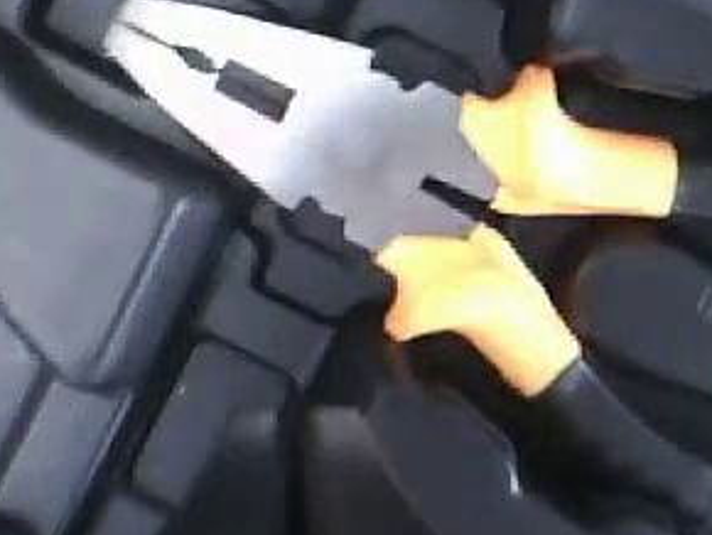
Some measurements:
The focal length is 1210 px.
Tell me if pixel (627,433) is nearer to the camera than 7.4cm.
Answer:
no
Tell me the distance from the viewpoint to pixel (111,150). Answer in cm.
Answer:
17cm
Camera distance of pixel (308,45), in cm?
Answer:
17cm
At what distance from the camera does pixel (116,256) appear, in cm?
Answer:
17cm
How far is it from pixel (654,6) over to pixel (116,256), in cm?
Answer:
8cm
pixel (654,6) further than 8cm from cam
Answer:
yes
